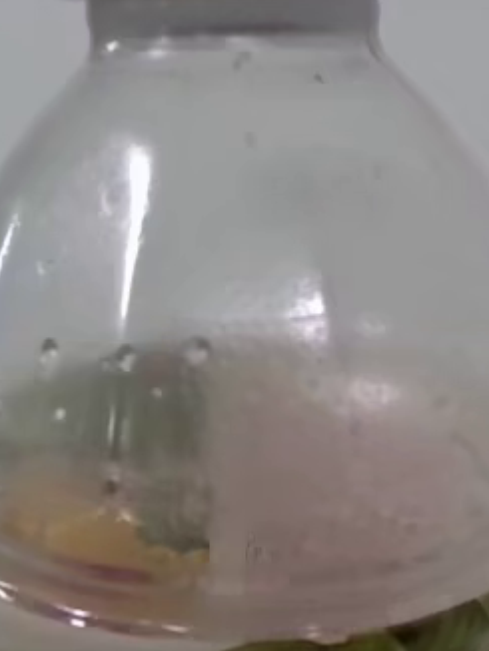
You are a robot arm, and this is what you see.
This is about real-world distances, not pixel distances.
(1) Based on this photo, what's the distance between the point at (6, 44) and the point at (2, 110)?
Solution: 3.8 centimeters
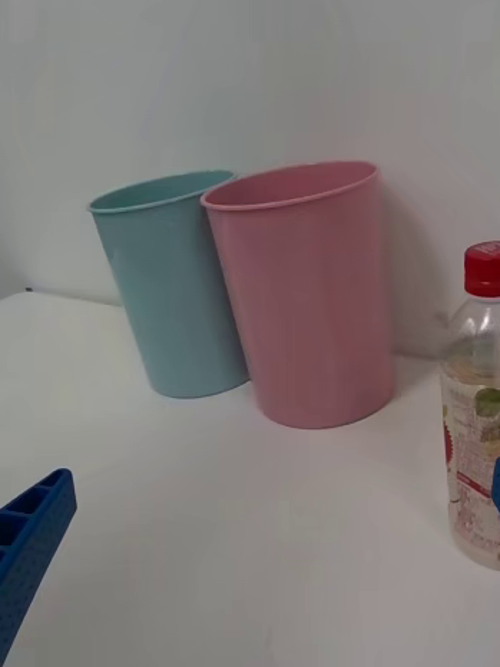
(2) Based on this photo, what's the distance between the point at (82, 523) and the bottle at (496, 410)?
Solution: 35.1 centimeters
